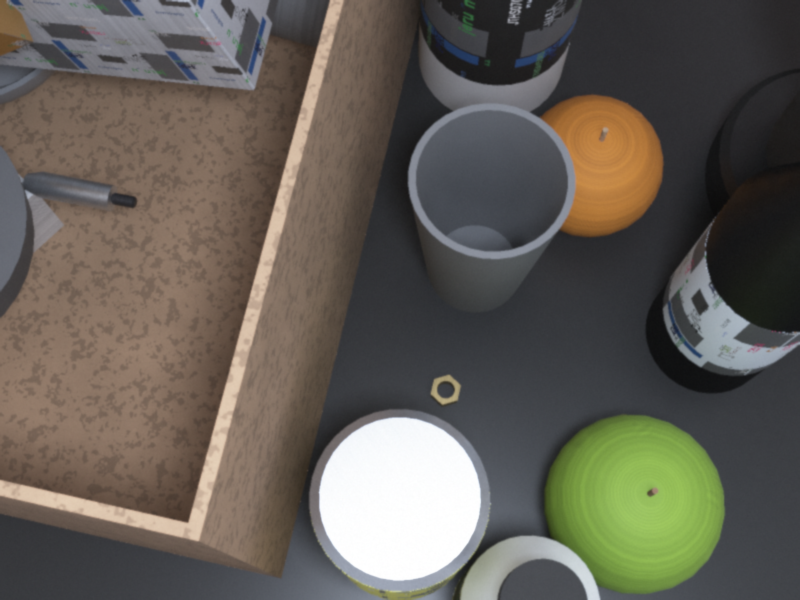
### How distant is the plug at (76, 191) from the cup at (487, 200)? Round it.
About 0.19m, straight-line.

### In this picture, how far from the camera is the plug at (76, 191)? Round it.
0.51m from the camera.

### Please tell me the depth of the can at (399, 503) as seen from the camera. Round it.
Estimated at 0.41m.

### How far from the can at (399, 503) is the nut at (445, 381)? Round it.
My estimate is 0.14m.

### How far back from the lens is the nut at (445, 381)? Round it.
Depth: 0.54m.

